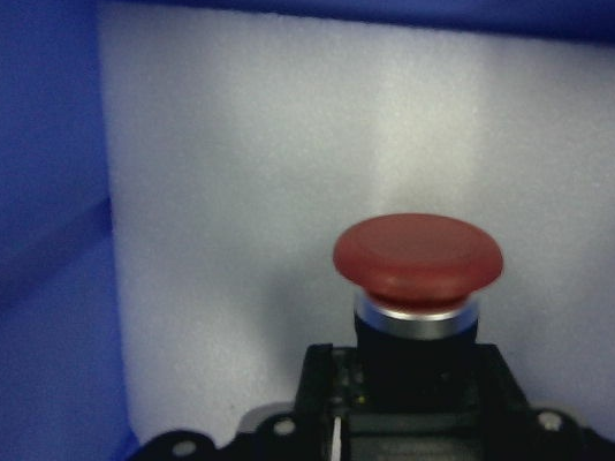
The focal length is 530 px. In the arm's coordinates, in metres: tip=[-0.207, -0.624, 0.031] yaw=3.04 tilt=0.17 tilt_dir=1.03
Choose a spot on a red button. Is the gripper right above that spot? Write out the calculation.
Red button: pixel (418, 262)
Where the gripper would land: (403, 379)
Error right in the image ≈ 0.003 m
Error up in the image ≈ 0.050 m
Image right, in the arm's axes = (cos(yaw), sin(yaw)) = (cos(3.04), sin(3.04)) = (-0.995, 0.101)
Image up, in the arm's axes = (-sin(yaw), cos(yaw)) = (-0.101, -0.995)
Move = error right × image right + error up × image up = 0.003 × (-0.995, 0.101) + 0.050 × (-0.101, -0.995) = (-0.008, -0.049) m
Target = tip + move = (-0.207, -0.624) + (-0.008, -0.049) = (-0.215, -0.673) m
Distance to move = √((-0.008)² + (-0.049)²) = 0.050 m
Lined up (within 0.02 m)? 0.050 ≥ 0.02, so no
